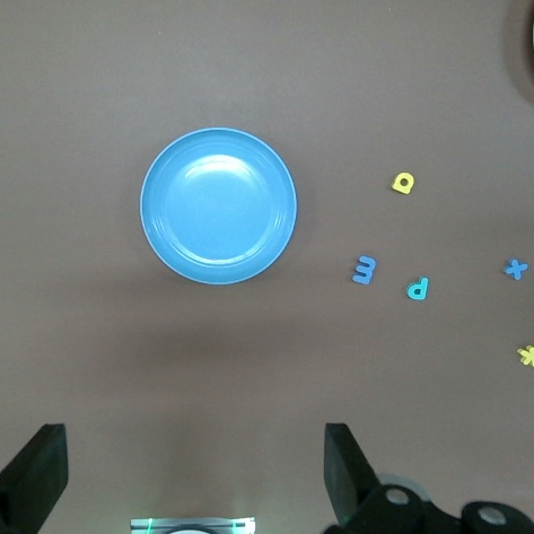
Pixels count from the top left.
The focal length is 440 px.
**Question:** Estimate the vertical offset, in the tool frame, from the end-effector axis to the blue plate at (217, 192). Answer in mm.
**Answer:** up 124mm

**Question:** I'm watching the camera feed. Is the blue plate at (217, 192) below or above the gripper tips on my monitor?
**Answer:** above

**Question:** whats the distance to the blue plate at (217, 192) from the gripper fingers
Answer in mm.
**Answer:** 436mm

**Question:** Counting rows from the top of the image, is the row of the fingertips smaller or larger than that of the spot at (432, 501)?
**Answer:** smaller

